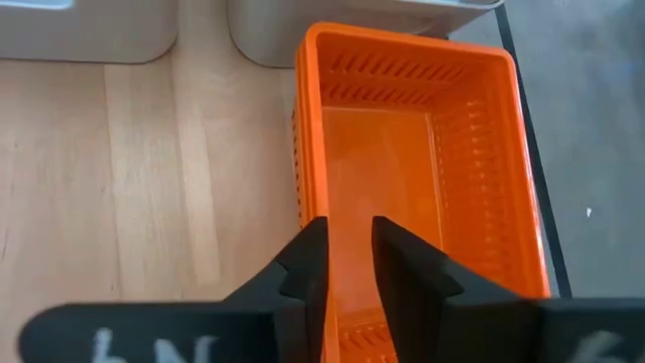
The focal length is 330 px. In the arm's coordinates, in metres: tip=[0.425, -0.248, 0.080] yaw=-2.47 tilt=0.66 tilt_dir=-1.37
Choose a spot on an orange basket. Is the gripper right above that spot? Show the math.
Orange basket: pixel (403, 172)
Spot straight below the gripper: (291, 243)
Offset right in the picture: about 0.074 m
Offset up in the picture: about 0.046 m
Picture right, in the arm's axes = (cos(yaw), sin(yaw)) = (cos(-2.47), sin(-2.47)) = (-0.783, -0.622)
Picture up, in the arm's axes = (-sin(yaw), cos(yaw)) = (0.622, -0.783)
Move = offset right * picture right + offset up * picture up = 0.074 * (-0.783, -0.622) + 0.046 * (0.622, -0.783) = (-0.029, -0.082) m
Target = tip + move = (0.425, -0.248) + (-0.029, -0.082) = (0.396, -0.330) m
Length of the move = sqrt((-0.029)^2 + (-0.082)^2) = 0.087 m
Lined up (within 0.02 m)? 0.087 >= 0.02, so no
